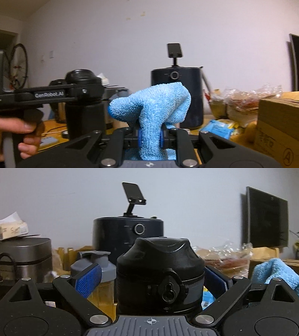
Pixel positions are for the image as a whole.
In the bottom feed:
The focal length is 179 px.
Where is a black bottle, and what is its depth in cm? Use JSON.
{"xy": [159, 275], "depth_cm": 9.8}
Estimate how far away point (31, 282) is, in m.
0.08
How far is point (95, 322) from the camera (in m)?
0.06
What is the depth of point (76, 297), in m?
0.08
